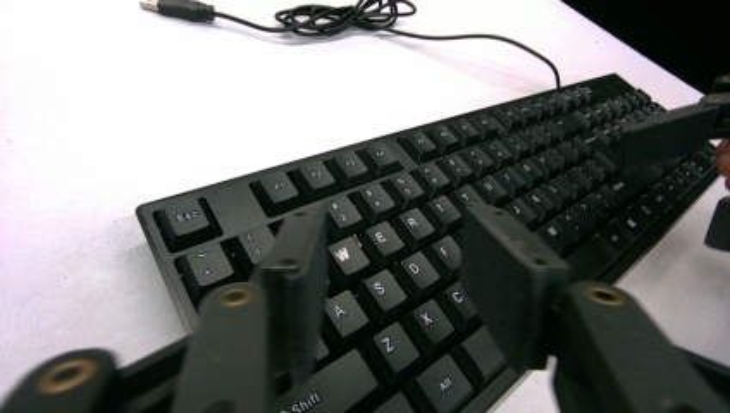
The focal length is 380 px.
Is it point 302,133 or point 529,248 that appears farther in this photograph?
point 302,133

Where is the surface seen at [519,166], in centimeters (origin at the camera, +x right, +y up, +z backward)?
(9.0, 2.4, -21.9)

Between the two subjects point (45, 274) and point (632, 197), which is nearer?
point (45, 274)

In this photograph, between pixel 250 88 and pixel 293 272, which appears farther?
pixel 250 88

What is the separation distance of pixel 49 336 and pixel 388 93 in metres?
0.226

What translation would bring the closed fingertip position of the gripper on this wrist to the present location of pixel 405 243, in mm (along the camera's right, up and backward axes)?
(8, -9, -52)

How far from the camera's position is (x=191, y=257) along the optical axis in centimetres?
13.1

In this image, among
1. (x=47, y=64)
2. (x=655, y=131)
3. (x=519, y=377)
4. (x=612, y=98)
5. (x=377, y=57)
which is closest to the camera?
(x=519, y=377)

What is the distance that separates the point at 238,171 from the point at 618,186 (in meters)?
0.233

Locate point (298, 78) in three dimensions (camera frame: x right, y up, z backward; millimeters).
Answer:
(-44, 86, -250)

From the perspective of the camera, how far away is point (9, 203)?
0.144 m

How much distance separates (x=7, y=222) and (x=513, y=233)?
17.7 centimetres

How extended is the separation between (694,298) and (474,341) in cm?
17.6

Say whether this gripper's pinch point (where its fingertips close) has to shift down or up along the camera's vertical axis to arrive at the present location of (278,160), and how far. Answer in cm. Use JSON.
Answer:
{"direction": "up", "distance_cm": 3.2}

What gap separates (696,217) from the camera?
280 millimetres

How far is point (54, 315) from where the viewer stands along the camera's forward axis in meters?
0.125

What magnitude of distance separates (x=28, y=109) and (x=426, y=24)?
0.313m

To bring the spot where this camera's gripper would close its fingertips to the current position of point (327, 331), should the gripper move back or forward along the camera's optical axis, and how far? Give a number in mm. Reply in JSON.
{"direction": "forward", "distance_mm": 18}

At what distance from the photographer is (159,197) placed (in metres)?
0.165

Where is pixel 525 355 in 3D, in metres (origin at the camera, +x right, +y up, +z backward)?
(0.033, -0.030, -0.075)

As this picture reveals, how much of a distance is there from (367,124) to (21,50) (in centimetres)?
19.0

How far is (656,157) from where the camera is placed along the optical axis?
0.181 metres

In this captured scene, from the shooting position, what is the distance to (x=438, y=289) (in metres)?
0.157

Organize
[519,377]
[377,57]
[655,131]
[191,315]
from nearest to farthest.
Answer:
[191,315] < [519,377] < [655,131] < [377,57]

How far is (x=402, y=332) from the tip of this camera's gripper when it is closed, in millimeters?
45

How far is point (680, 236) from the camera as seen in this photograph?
0.259m

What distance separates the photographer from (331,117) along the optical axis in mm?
233
